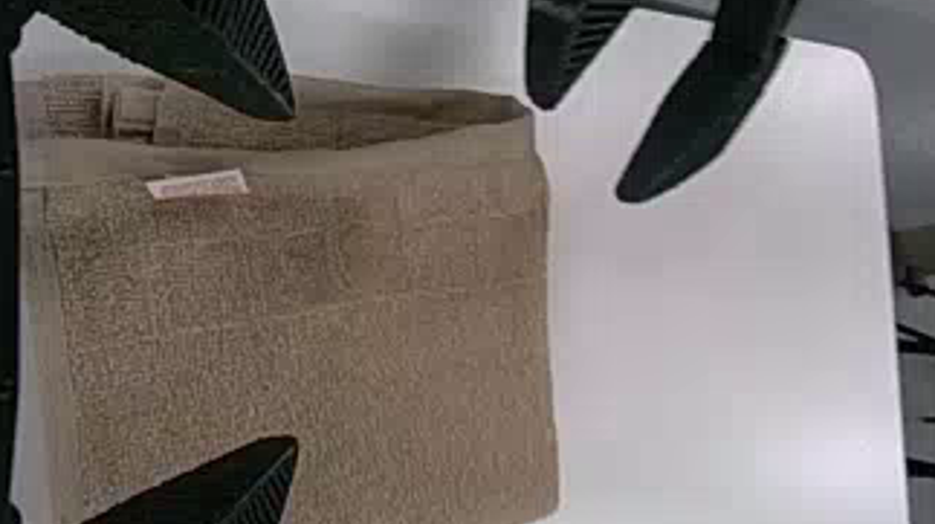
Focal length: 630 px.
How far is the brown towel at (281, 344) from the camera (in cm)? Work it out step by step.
True size ≈ 19.4 cm
Edges: (36, 354), (545, 334)
Size in the image = √((545 - 36)² + (354 - 334)²) = 509 px
Depth = focal length × true size / size in the image = 630 × 19.4 / 509 = 24.0 cm
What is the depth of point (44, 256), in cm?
19.9
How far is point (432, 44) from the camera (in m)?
0.304
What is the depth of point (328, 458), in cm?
24.6
